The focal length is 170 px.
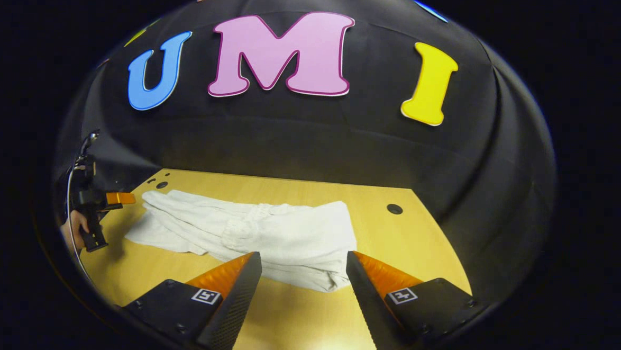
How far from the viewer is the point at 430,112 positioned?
0.375m

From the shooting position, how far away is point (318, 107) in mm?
400

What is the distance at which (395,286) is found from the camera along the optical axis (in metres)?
0.074

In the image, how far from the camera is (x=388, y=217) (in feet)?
1.467

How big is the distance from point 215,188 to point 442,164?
83.1cm

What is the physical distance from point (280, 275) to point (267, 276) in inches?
1.03

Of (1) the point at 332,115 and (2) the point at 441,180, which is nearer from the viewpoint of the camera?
(1) the point at 332,115

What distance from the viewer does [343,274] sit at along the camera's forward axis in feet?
0.843

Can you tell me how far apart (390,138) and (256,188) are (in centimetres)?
45.8

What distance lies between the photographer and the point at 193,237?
0.305m

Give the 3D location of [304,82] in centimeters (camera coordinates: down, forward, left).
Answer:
(-24.8, 34.8, 1.1)

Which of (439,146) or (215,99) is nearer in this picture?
(215,99)

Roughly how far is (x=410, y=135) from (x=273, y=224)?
478 mm

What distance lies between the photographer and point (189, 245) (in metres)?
0.285

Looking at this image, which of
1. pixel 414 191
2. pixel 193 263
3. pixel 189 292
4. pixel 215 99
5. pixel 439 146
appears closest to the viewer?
pixel 189 292

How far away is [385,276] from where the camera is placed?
8.9 cm

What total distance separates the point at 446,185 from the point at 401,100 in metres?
0.433

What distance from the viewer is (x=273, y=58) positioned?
0.965 ft

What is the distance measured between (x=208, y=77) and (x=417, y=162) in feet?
2.320

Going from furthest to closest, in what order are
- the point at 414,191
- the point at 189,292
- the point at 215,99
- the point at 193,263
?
the point at 414,191 → the point at 215,99 → the point at 193,263 → the point at 189,292

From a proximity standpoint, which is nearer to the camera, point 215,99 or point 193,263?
point 193,263

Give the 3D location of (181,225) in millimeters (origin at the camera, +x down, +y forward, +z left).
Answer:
(147, 328, 336)

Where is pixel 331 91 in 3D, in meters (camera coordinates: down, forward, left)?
(-0.229, 0.366, -0.055)
